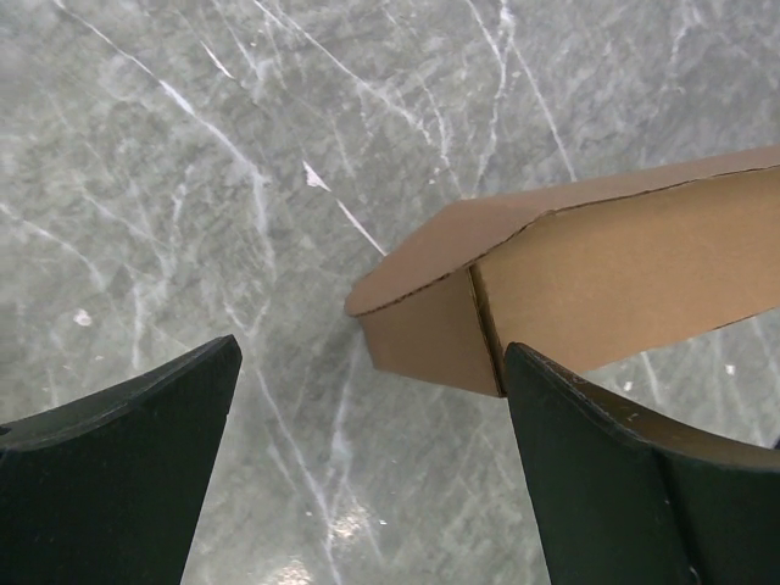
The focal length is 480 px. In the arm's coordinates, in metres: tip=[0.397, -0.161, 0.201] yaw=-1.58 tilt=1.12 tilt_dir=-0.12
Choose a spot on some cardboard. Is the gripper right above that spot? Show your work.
Cardboard: at (594, 273)
Where the gripper would land: (322, 379)
Offset right in the image ≈ 0.082 m
Offset up in the image ≈ 0.030 m
Image right, in the arm's axes = (cos(yaw), sin(yaw)) = (cos(-1.58), sin(-1.58)) = (-0.009, -1.000)
Image up, in the arm's axes = (-sin(yaw), cos(yaw)) = (1.000, -0.009)
Move = offset right × image right + offset up × image up = 0.082 × (-0.009, -1.000) + 0.030 × (1.000, -0.009) = (0.029, -0.082) m
Goal = tip + move = (0.397, -0.161) + (0.029, -0.082) = (0.426, -0.243) m
Distance to move = √(0.029² + (-0.082)²) = 0.087 m
Lined up (within 0.02 m)? 0.087 ≥ 0.02, so no
